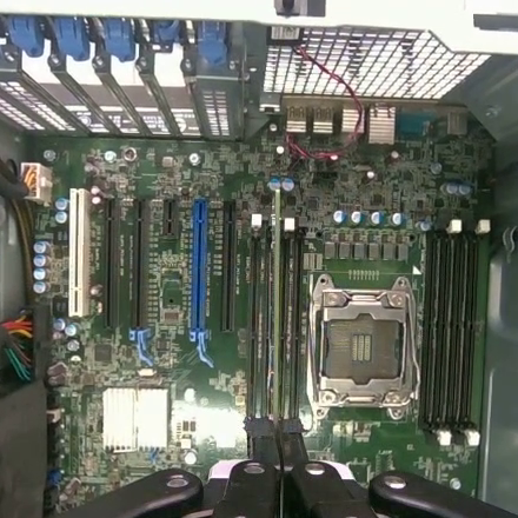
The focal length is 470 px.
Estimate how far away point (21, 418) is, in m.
0.27
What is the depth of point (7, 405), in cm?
25.7
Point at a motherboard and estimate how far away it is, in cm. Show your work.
Location: (224, 283)
Opposite edges: (54, 320), (485, 302)
Size in pixels = √((485 − 54)² + (320 − 302)²) = 431 px
Actual size ≈ 30.6 cm
Depth = focal length × actual size / size in pixels = 470 × 30.6 / 431 = 33.4 cm
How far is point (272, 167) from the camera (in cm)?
32.6
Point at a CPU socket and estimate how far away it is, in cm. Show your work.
Location: (363, 364)
Opposite edges: (363, 290), (363, 406)
Size in pixels = 406 − 290 = 116 px
Actual size ≈ 8.3 cm
Depth = focal length × actual size / size in pixels = 470 × 8.3 / 116 = 33.6 cm
